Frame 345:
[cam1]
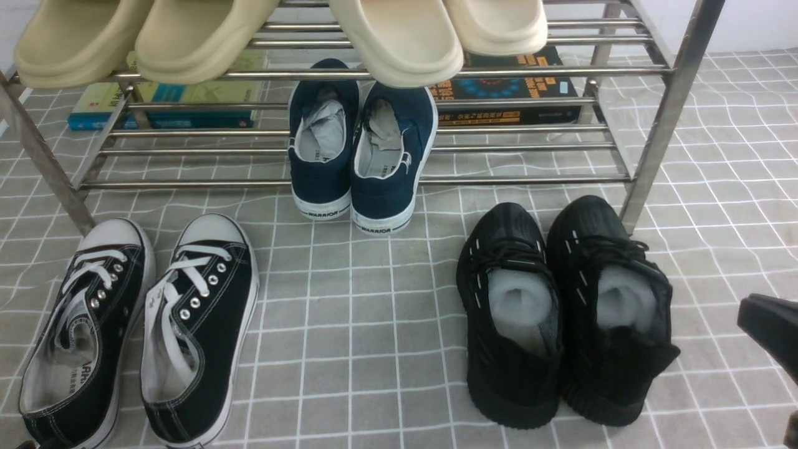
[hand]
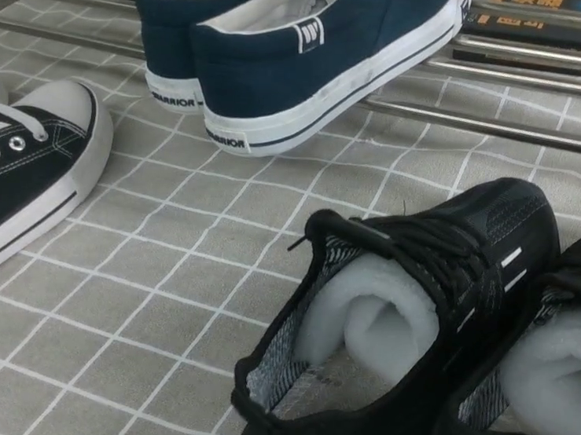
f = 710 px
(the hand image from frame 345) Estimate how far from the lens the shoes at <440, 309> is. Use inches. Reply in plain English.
The shoes at <440, 309> appears at a camera distance of 11.8 in.
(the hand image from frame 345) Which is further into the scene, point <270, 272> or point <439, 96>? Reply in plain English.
Of the pair point <270, 272> and point <439, 96>, the one farther out is point <439, 96>.
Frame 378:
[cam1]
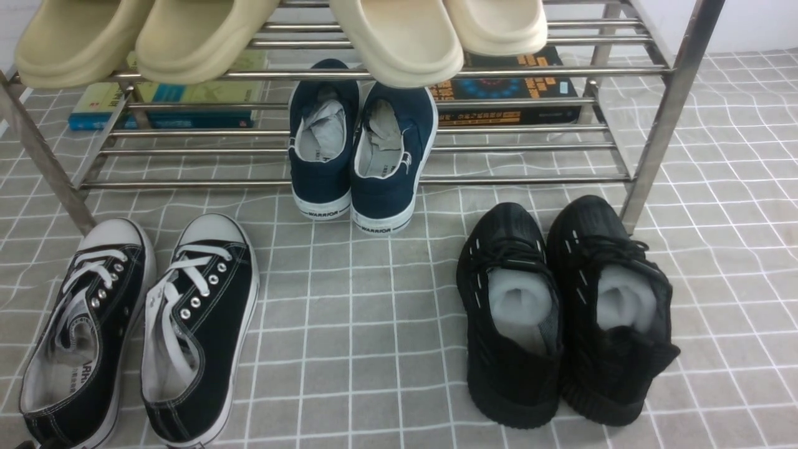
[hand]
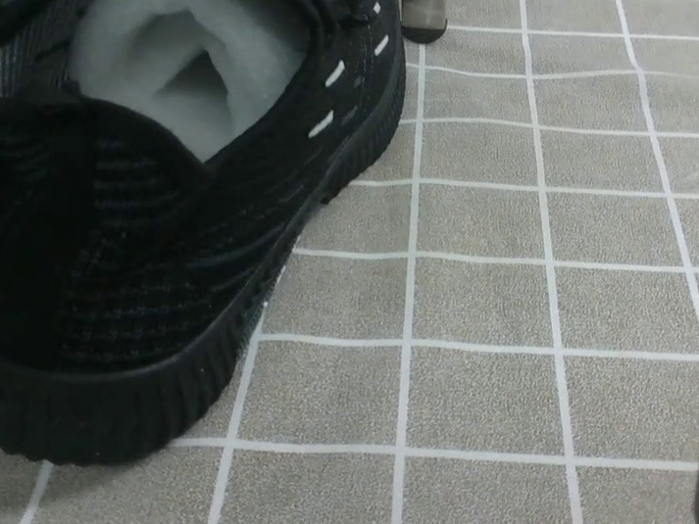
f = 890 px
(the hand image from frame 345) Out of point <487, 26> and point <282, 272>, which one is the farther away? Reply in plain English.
Of point <487, 26> and point <282, 272>, the one with the larger depth is point <487, 26>.
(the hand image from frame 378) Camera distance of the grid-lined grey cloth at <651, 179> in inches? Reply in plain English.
The camera sees the grid-lined grey cloth at <651, 179> at a depth of 13.3 in.
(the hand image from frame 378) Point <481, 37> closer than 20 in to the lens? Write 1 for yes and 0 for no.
1
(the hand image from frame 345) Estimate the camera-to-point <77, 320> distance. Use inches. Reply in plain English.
In camera coordinates, point <77, 320> has a depth of 17.8 in.
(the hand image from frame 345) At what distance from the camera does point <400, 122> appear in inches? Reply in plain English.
Along the camera's viewing axis, point <400, 122> is 22.5 in out.
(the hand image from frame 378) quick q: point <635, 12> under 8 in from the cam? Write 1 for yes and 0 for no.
0
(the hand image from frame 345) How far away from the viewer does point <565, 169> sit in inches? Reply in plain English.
Seen from the camera, point <565, 169> lies at a depth of 19.4 in.
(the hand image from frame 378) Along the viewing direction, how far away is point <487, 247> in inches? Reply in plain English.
The camera sees point <487, 247> at a depth of 12.3 in.
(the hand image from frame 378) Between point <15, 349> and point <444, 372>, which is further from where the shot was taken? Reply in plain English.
In terms of distance to the camera, between point <444, 372> and point <15, 349> the larger belongs to point <444, 372>.
